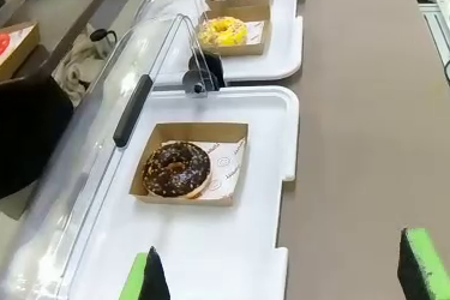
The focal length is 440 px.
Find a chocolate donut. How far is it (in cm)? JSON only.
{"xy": [177, 171], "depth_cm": 56.8}
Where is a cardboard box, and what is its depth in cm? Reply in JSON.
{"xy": [4, 72], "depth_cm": 55.3}
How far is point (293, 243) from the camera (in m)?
0.500
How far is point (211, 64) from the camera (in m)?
0.676
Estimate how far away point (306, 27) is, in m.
0.824
